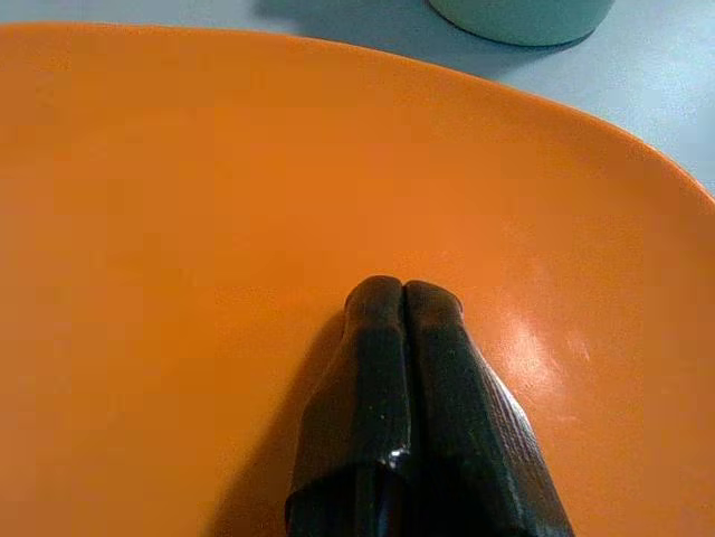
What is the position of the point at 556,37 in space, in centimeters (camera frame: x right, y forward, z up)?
(6.8, 15.8, 8.0)

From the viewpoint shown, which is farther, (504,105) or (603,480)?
(504,105)

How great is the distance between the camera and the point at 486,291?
0.11 meters

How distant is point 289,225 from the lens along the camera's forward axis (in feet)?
0.38

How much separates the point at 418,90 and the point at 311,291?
7.7 cm

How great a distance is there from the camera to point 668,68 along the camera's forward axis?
0.16 m

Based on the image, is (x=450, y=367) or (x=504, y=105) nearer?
(x=450, y=367)

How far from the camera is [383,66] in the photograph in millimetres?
145

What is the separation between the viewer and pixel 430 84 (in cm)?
14.4

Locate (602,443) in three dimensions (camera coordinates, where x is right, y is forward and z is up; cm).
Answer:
(4.9, 9.3, -3.6)

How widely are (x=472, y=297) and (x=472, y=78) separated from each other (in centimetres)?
7.8

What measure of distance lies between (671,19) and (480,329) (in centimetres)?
16.7

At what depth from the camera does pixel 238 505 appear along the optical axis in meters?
0.08

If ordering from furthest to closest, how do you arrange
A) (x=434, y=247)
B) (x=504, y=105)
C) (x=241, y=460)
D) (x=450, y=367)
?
(x=504, y=105), (x=434, y=247), (x=241, y=460), (x=450, y=367)

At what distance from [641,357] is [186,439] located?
0.10 m

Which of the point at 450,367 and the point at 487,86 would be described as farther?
the point at 487,86

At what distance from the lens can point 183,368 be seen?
0.09 meters

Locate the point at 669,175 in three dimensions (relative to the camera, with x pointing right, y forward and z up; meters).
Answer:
(0.088, 0.129, 0.026)

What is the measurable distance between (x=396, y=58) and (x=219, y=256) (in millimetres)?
88

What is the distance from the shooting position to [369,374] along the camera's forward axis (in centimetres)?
6.4

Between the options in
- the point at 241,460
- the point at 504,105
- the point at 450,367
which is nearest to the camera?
the point at 450,367

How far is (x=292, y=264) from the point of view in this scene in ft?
0.36
